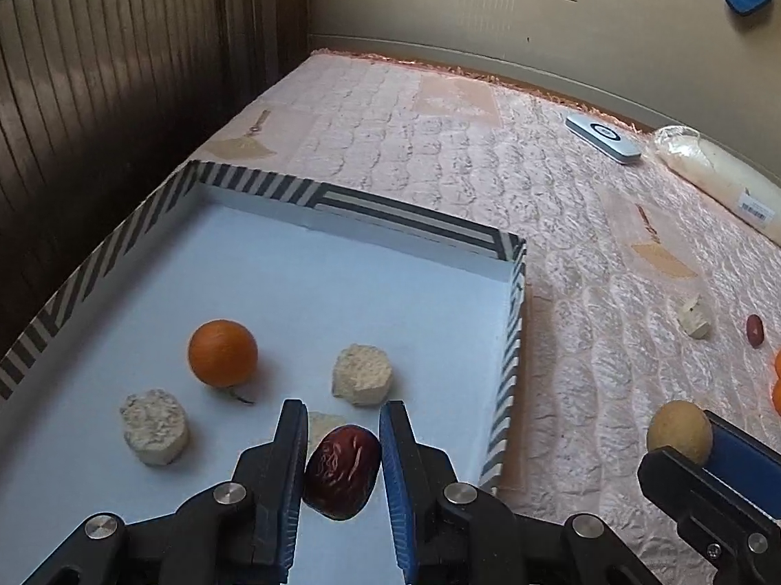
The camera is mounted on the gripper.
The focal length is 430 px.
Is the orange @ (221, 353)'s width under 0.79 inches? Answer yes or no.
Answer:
No
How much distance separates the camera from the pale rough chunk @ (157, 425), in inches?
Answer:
Estimated at 6.5 inches.
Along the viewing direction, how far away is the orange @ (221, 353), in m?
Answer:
Approximately 0.179 metres.
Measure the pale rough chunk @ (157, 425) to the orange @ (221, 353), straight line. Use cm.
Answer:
Roughly 4.3 centimetres in a straight line.
